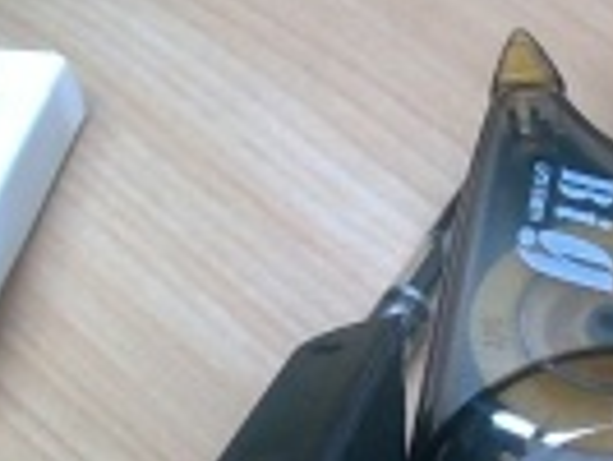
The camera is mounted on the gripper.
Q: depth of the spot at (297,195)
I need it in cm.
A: 25.1 centimeters
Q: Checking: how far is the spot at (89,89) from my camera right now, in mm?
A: 285 millimeters
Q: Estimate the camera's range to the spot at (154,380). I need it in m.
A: 0.220 meters
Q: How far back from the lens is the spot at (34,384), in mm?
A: 223 millimeters
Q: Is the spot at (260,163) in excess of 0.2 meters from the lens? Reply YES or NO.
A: YES
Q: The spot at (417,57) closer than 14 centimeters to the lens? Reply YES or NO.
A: NO
